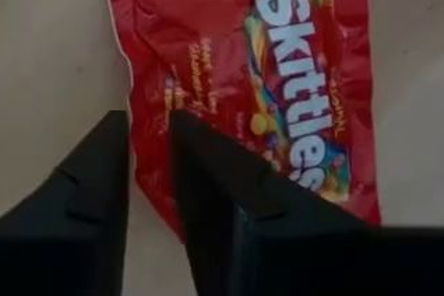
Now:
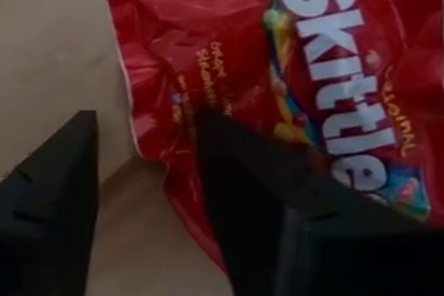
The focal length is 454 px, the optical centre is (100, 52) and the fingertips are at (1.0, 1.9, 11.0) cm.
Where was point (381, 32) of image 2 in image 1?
[327, 40]
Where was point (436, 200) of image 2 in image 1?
[354, 170]
